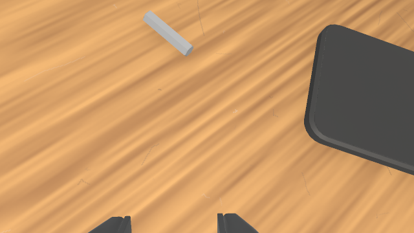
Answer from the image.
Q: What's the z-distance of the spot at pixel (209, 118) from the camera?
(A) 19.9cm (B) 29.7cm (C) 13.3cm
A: C
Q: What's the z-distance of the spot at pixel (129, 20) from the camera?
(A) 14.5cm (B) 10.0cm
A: A
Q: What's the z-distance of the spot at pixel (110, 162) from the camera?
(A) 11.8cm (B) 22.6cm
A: A
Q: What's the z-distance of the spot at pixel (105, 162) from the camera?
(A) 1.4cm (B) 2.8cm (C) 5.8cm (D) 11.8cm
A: D
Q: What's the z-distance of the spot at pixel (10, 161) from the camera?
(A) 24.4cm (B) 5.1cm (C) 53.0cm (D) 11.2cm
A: D
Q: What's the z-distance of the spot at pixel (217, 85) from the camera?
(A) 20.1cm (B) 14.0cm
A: B
